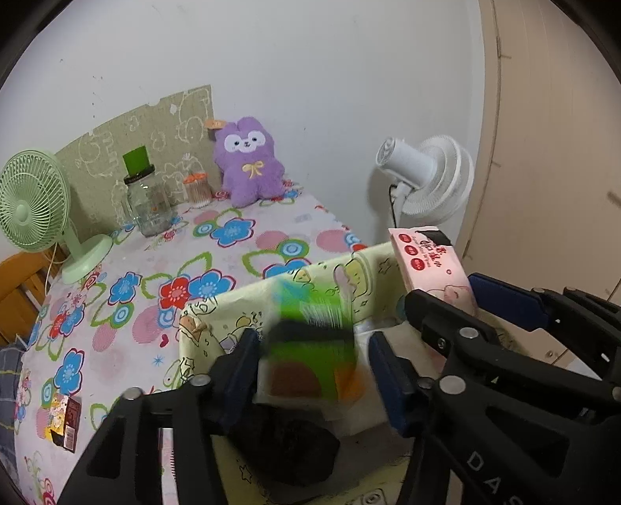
**Compute the depth of point (x=190, y=81) in camera coordinates.**
0.403 m

**How far away does point (x=448, y=326) sit from the point where this was shot?**
0.081 m

**Point (x=350, y=255) is how far from point (x=170, y=336)?**
0.224 m

**Let me know whether point (x=272, y=394) is farther from the camera than 0.2 m.**
no

**How far do you reckon point (x=448, y=326) is from point (x=485, y=155)?**
1.107 m

**How far is point (x=190, y=81) to point (x=272, y=394)?**
0.612 m

